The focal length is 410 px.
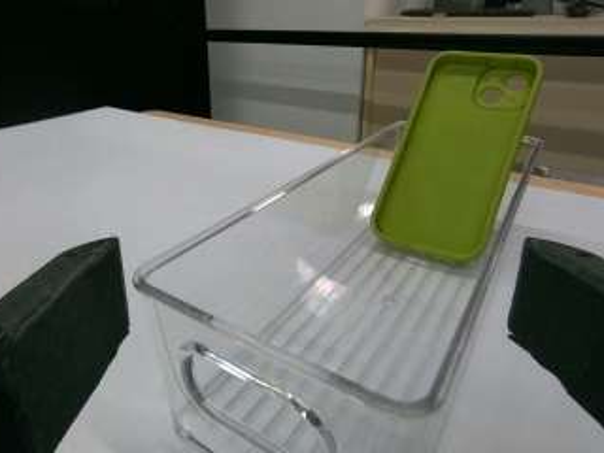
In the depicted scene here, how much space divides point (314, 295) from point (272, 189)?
165mm

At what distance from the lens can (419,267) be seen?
26.9cm

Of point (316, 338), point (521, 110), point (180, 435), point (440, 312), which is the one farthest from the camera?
point (521, 110)

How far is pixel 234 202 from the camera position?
0.354 m

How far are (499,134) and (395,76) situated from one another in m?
1.268

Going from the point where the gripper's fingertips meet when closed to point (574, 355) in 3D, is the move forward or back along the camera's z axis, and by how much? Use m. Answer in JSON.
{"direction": "back", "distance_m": 0.033}

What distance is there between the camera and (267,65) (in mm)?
1670

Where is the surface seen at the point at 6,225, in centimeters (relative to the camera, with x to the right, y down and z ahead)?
(-23.5, -0.1, 31.3)

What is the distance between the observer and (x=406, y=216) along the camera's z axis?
28.6 centimetres

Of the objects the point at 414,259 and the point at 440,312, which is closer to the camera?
the point at 440,312

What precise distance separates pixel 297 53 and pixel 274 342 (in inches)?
61.28

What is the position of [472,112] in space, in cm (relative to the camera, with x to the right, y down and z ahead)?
(12.0, -8.0, 29.3)

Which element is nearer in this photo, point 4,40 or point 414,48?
point 414,48

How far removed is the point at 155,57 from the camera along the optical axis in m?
1.567

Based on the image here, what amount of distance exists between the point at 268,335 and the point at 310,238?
0.193 feet

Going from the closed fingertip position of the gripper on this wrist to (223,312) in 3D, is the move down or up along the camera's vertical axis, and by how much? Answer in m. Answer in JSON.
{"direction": "down", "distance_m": 0.032}

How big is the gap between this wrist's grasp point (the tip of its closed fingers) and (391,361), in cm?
10.9

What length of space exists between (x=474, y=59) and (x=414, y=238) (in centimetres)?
13.9

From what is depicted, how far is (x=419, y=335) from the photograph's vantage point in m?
0.212

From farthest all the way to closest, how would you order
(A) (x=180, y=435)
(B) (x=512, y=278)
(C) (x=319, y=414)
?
(B) (x=512, y=278), (A) (x=180, y=435), (C) (x=319, y=414)

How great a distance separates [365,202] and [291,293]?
102mm

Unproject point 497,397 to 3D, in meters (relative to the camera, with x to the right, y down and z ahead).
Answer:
(0.083, 0.073, 0.179)

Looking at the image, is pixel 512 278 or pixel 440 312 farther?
pixel 512 278

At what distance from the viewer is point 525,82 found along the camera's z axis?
0.948 ft

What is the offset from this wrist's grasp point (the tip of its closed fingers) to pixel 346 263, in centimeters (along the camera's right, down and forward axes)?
(2.6, 1.8, 15.7)

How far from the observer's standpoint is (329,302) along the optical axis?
0.234 m

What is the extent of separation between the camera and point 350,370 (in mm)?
190
